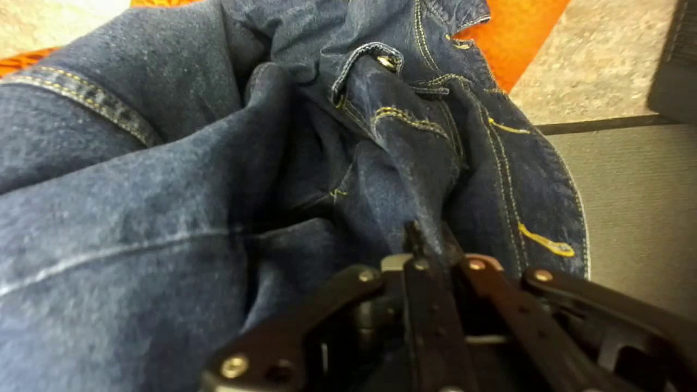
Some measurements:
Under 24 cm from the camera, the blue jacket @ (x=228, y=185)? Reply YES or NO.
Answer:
YES
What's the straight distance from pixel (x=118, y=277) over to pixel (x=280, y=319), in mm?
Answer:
Roughly 59 mm.
